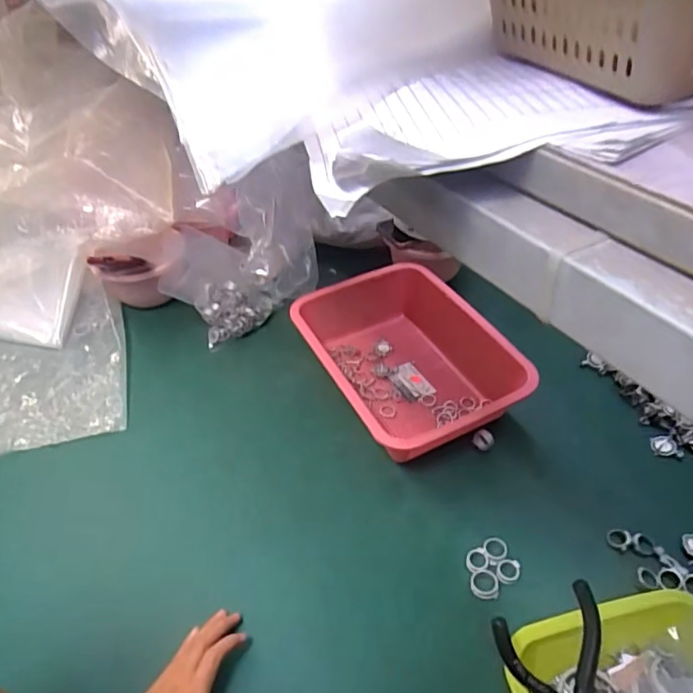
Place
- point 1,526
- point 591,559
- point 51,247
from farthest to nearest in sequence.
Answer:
point 51,247, point 1,526, point 591,559

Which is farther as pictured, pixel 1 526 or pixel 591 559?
pixel 1 526

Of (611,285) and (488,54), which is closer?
(611,285)

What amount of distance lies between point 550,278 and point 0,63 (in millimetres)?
1310

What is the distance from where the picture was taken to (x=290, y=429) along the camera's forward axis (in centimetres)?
72.5

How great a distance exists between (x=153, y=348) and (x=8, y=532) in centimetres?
31.2

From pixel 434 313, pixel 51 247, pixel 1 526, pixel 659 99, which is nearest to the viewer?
pixel 659 99

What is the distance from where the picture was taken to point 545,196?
0.22 metres

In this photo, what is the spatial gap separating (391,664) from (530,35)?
54.4 centimetres

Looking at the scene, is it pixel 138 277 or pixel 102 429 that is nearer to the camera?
pixel 102 429

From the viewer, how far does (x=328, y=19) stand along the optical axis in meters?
0.27

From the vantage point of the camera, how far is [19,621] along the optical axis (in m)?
0.59

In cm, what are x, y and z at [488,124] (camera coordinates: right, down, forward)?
(5.9, -9.3, 22.9)

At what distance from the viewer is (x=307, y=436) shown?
71.6 cm

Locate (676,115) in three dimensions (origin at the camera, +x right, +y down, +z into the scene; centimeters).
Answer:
(13.3, -9.3, 22.1)

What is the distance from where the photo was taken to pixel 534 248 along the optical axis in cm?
20.1

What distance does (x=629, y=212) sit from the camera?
18.8 cm

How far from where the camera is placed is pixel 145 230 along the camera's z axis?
86.5 centimetres

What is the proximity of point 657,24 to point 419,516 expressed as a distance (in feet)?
1.75

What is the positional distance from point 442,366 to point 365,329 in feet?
0.45

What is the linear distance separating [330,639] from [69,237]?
724mm

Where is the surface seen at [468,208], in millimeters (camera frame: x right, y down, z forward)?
(50, -57, 225)

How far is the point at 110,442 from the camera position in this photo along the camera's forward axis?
0.72 meters
